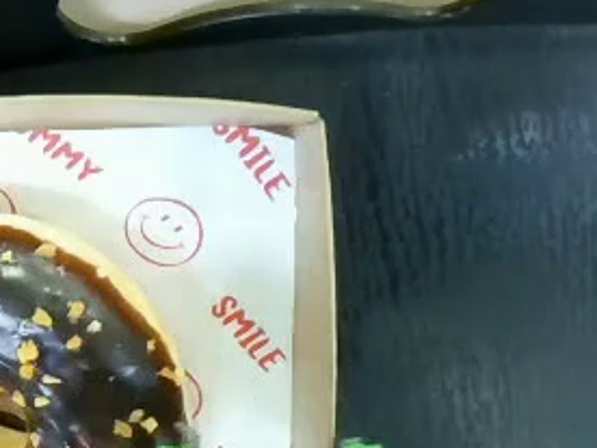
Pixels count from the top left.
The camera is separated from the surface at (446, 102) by 16.5 cm.
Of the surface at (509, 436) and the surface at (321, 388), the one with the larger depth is the surface at (509, 436).
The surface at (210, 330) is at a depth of 16.5 cm.
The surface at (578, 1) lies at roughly 14.9 cm from the camera.
